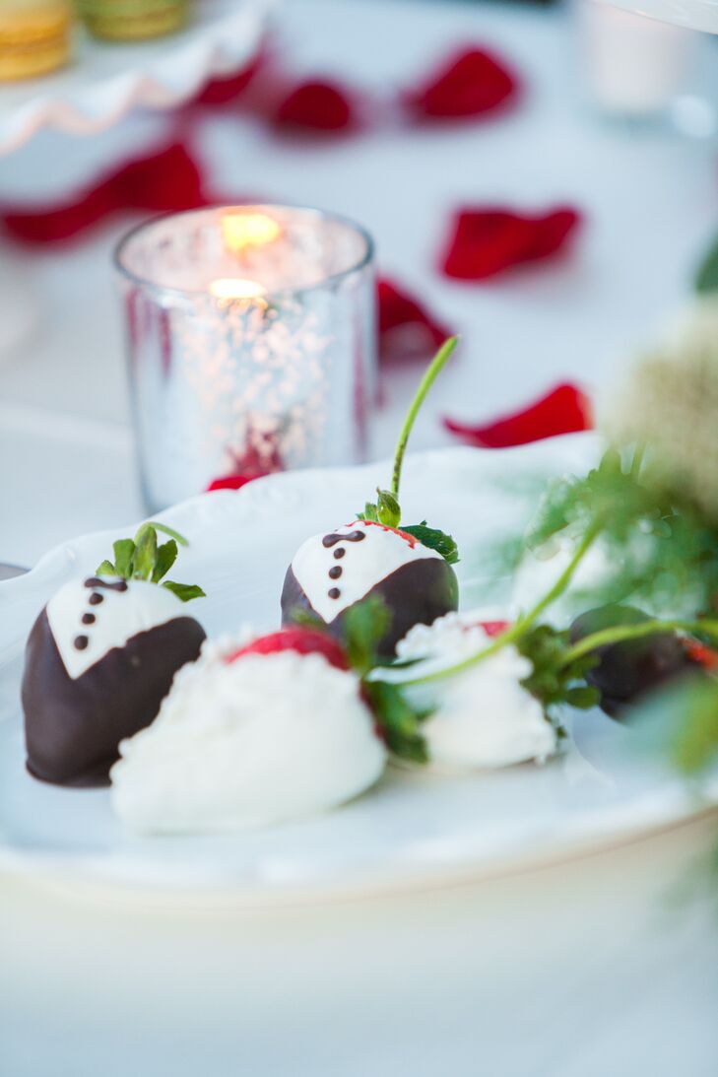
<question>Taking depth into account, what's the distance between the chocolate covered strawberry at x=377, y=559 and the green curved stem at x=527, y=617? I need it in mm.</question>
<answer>Approximately 48 mm.</answer>
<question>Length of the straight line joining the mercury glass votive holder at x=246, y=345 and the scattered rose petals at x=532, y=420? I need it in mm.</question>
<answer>That's roughly 113 mm.</answer>
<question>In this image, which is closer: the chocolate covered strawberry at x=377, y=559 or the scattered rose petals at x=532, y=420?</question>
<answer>Should be the chocolate covered strawberry.</answer>
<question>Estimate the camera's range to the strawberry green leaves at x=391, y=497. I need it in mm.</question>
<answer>About 523 mm.</answer>
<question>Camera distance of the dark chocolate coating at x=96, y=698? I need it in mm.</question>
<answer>Roughly 474 mm from the viewpoint.</answer>
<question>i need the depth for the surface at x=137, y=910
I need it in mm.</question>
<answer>Close to 474 mm.</answer>
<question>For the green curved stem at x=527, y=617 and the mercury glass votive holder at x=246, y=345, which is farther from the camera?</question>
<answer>That's the mercury glass votive holder.</answer>
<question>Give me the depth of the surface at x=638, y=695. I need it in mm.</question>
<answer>Approximately 489 mm.</answer>
